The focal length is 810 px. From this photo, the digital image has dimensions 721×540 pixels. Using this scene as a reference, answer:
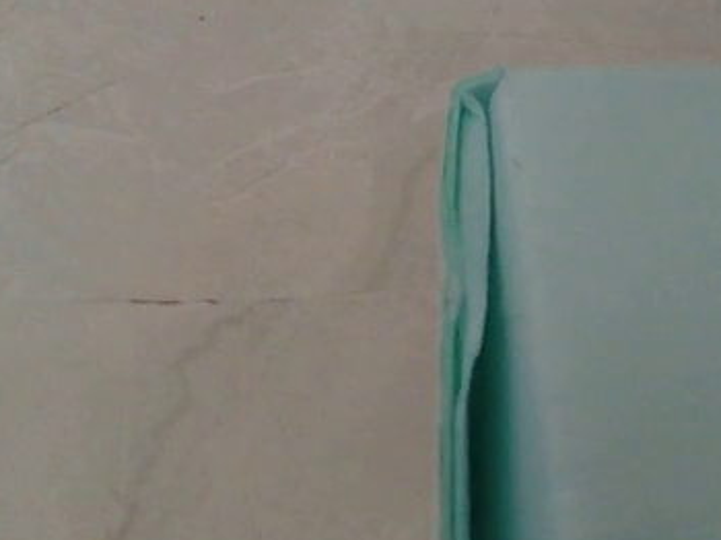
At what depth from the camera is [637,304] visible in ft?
0.149

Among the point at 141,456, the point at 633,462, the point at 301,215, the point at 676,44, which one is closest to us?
the point at 633,462

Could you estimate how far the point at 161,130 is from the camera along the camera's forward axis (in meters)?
0.192

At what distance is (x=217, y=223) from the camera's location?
177 millimetres

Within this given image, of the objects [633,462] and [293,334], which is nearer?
[633,462]

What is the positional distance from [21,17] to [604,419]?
20.7 cm

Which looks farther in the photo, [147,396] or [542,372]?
[147,396]

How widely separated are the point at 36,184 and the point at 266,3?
0.072 meters

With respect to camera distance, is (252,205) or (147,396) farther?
(252,205)

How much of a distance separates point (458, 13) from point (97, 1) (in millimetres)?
89

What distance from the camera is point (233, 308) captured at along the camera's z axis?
0.545 ft

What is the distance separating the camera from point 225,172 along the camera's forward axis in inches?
7.27

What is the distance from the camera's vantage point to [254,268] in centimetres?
17.1

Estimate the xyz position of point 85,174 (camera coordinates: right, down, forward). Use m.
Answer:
(-0.059, -0.020, 0.186)

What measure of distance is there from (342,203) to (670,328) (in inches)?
5.40

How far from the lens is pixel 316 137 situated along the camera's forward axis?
189 mm

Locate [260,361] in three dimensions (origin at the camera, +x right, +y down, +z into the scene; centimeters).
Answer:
(-1.9, 1.8, 15.9)

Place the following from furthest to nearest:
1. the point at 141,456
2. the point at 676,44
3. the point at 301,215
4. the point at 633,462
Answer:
the point at 676,44 → the point at 301,215 → the point at 141,456 → the point at 633,462

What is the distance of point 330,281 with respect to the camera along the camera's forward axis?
0.168 metres

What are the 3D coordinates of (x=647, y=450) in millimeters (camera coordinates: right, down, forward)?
(15, 9, 40)

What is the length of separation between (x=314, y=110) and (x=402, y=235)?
0.133 feet

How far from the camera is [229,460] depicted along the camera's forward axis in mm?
149
